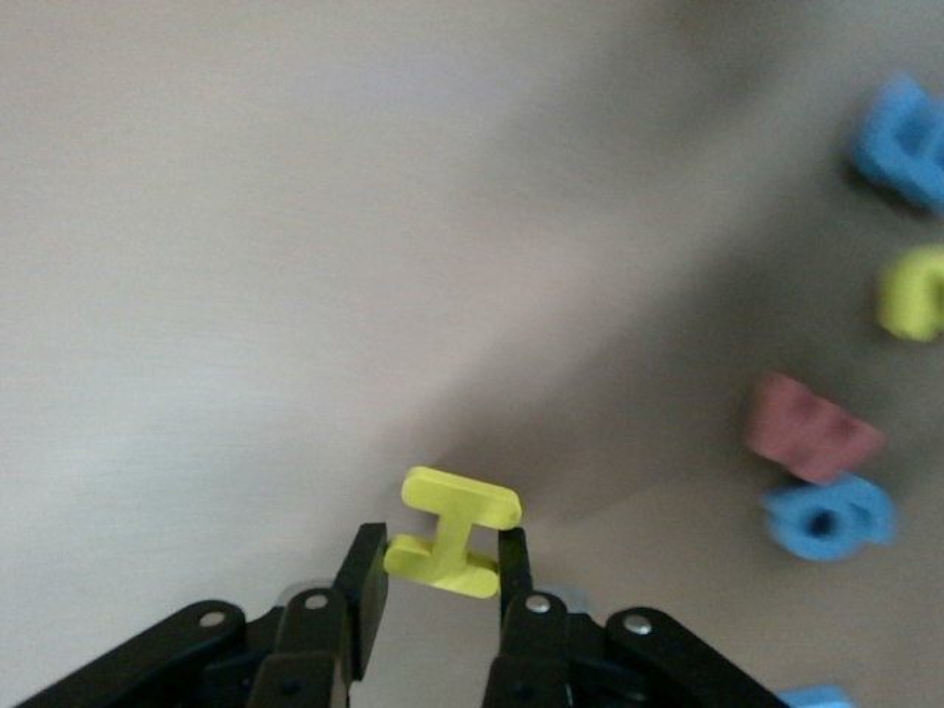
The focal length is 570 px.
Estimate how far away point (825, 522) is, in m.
0.179
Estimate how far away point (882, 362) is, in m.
0.174
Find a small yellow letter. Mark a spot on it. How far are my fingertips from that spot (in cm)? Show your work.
Where the fingertips would meet: at (440, 576), depth: about 16.4 cm
Small yellow letter: at (450, 534), depth: about 15.7 cm
Forward = object depth - fingertip depth = 15.7 - 16.4 = -0.7 cm
Right of the fingertips: about 0.3 cm
Down from the fingertips: about -1.4 cm
Total distance = sqrt(forward^2 + right^2 + down^2) = sqrt((-0.7)^2 + 0.3^2 + (-1.4)^2) = 1.6 cm
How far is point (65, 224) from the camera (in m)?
0.164
